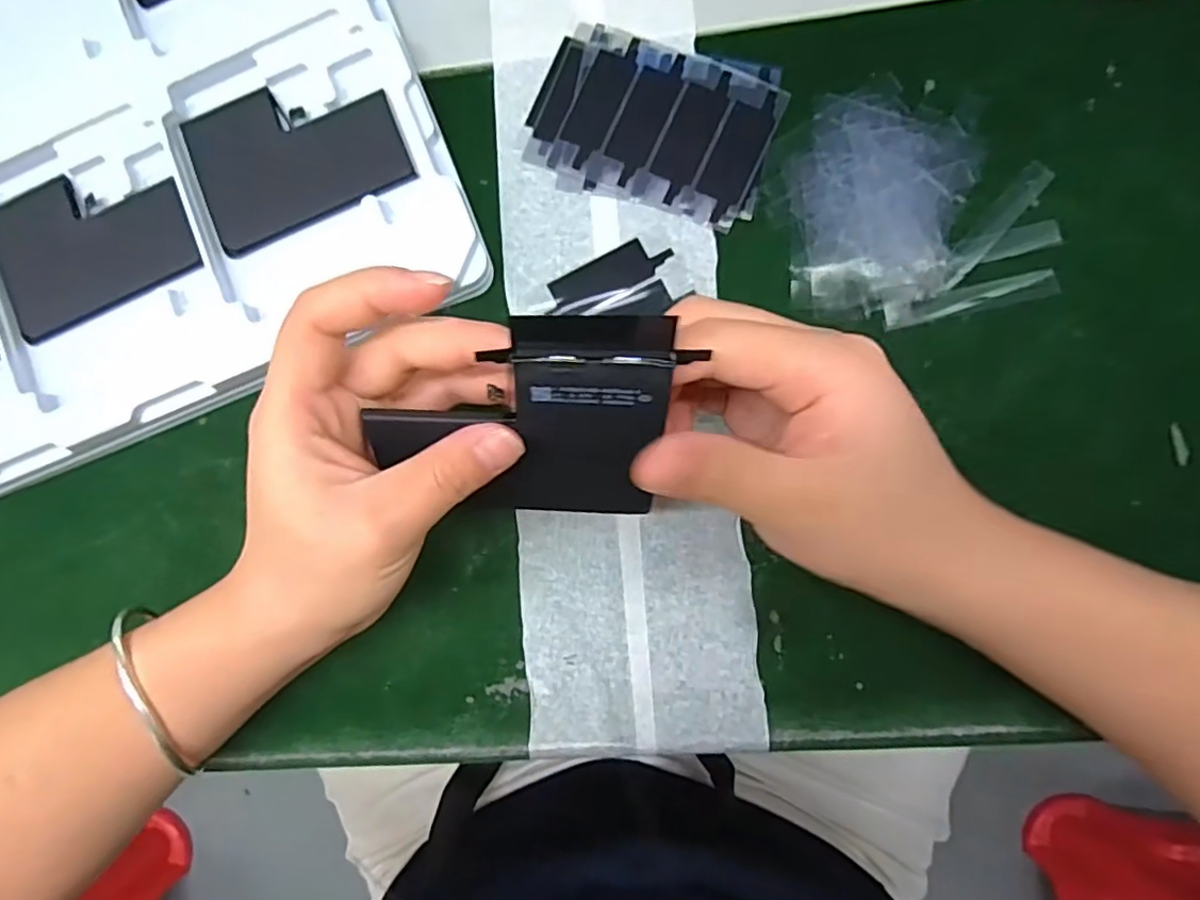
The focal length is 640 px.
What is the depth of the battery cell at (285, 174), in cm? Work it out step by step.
Opposite edges: (203, 196), (393, 114)
Physical size ≈ 9.1 cm
Size in pixels = sqrt((393 - 203)^2 + (196 - 114)^2) = 207 px
Depth = focal length * physical size / size in pixels = 640 * 9.1 / 207 = 28.1 cm
